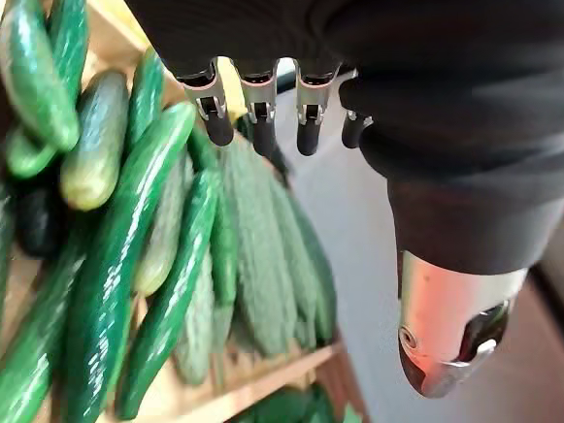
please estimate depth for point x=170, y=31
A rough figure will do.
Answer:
Roughly 75 millimeters
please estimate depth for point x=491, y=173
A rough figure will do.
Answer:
Roughly 59 millimeters
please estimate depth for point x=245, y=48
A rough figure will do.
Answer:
Roughly 77 millimeters
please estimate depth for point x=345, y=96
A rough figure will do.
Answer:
Roughly 71 millimeters
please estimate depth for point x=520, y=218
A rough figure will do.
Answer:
Roughly 64 millimeters
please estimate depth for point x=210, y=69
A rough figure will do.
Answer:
Roughly 113 millimeters
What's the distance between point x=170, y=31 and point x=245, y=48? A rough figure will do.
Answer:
Roughly 18 millimeters
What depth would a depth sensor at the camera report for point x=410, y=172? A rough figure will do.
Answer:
Roughly 68 millimeters
